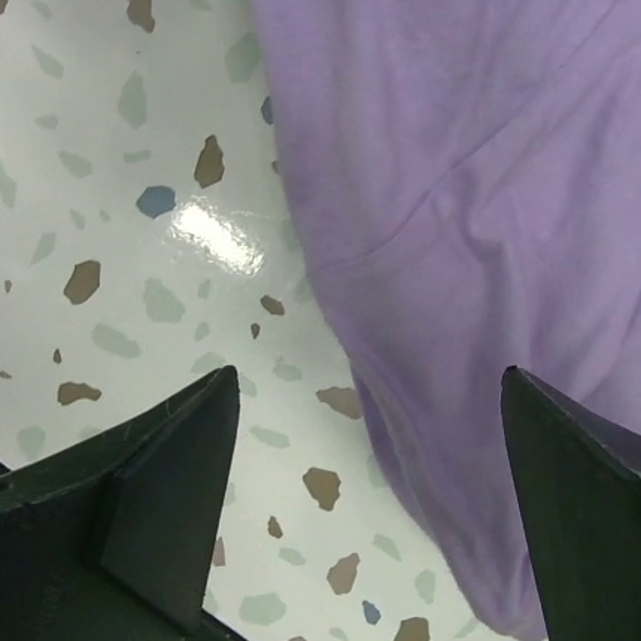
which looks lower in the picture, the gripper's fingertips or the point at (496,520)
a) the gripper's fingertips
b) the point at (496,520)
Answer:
b
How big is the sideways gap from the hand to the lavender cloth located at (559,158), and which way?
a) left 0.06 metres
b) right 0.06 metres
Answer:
b
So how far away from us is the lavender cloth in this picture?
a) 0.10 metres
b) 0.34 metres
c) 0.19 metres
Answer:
c
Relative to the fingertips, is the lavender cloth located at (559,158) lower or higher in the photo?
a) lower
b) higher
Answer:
b
